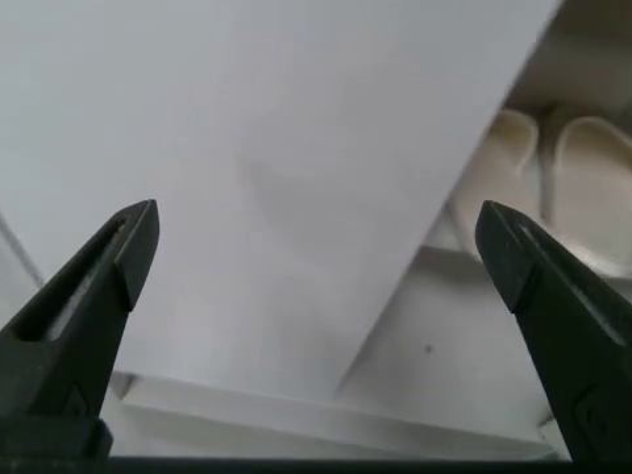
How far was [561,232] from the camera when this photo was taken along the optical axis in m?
0.359

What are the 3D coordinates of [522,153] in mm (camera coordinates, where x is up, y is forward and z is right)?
(75, 398, 185)

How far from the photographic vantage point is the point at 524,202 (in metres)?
0.382

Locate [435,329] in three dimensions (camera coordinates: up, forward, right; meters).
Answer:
(-0.109, 0.515, 0.139)

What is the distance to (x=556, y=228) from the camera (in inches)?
14.26

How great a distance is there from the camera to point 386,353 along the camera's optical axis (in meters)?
0.496

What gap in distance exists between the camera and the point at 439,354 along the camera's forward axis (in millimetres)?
497

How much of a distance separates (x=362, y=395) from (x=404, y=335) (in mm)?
88

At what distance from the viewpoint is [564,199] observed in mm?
373

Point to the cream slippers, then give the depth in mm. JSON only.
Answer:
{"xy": [569, 171], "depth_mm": 388}

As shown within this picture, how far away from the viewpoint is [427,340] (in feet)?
1.666

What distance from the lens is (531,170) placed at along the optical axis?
40.1 centimetres
